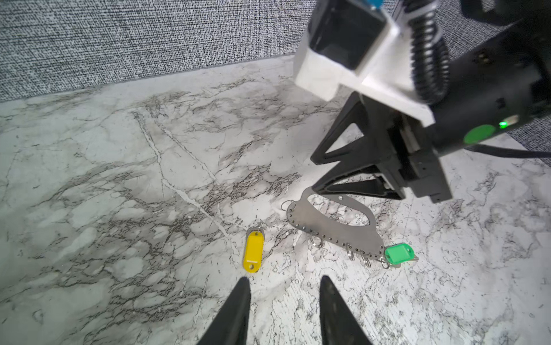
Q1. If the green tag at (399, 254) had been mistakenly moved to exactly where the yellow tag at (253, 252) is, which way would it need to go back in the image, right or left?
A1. right

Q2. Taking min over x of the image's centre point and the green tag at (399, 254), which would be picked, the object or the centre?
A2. the centre

